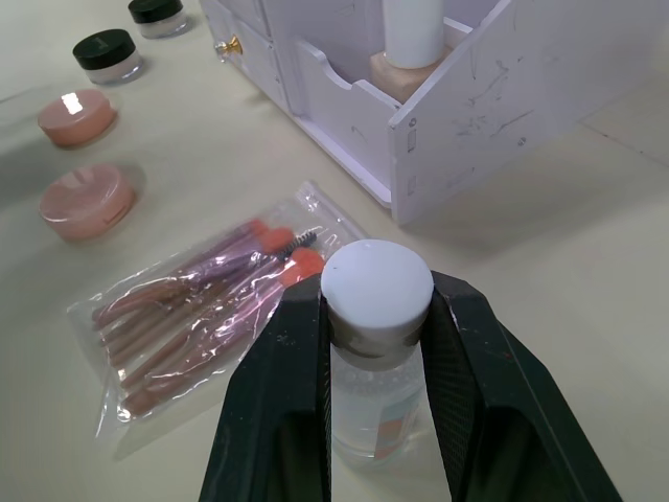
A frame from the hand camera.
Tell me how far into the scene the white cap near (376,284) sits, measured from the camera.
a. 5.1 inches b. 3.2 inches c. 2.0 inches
b.
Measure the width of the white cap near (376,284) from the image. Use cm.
2.1 centimetres.
